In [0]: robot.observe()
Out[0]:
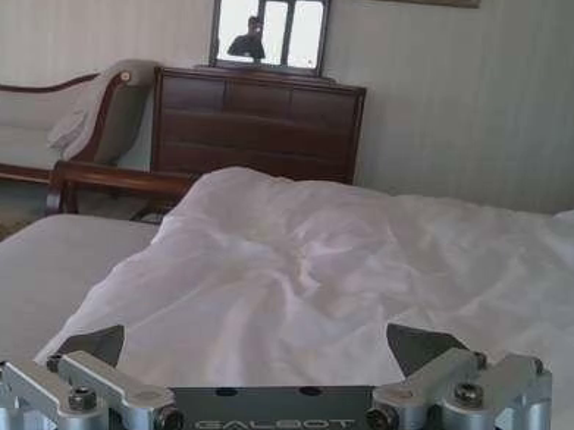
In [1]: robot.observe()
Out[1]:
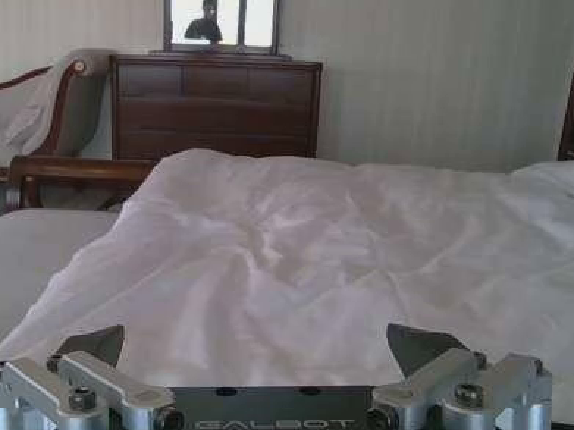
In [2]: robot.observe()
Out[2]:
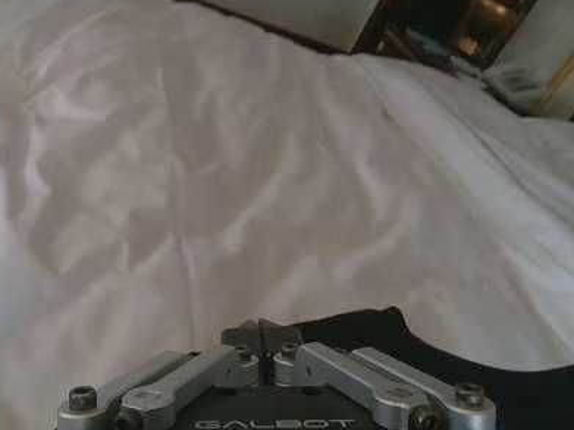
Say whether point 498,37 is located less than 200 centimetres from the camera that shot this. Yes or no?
no

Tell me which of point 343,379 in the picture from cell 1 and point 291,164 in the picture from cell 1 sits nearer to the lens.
point 343,379 in the picture from cell 1

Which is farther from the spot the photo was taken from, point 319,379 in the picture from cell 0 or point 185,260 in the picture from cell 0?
point 185,260 in the picture from cell 0

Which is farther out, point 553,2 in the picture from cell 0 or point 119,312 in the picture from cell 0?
point 553,2 in the picture from cell 0

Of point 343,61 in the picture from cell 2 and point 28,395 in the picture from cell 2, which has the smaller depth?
point 28,395 in the picture from cell 2

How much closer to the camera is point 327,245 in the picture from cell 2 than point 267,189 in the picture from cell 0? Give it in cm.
75.4

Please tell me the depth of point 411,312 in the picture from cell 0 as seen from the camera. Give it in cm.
86.1

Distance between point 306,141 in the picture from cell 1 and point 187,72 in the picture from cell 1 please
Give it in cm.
74.7

